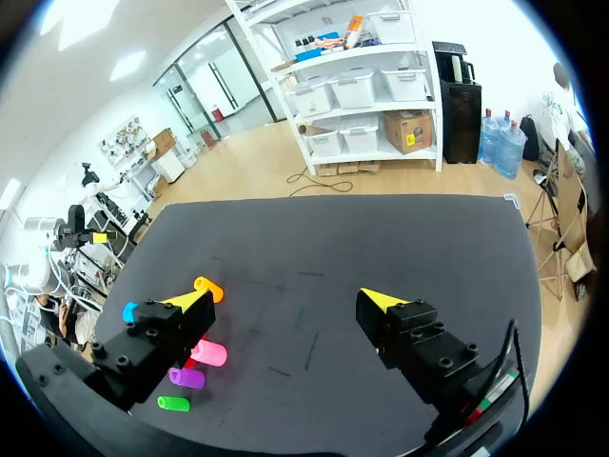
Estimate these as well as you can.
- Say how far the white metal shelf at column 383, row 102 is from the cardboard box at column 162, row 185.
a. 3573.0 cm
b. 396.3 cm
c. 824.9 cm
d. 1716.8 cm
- b
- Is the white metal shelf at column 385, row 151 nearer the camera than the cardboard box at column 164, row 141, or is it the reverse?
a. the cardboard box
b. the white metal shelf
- b
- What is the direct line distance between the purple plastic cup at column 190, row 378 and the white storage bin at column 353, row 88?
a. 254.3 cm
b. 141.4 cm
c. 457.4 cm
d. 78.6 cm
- b
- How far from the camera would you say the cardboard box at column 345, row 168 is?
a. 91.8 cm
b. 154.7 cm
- b
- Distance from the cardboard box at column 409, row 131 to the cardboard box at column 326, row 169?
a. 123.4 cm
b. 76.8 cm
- b
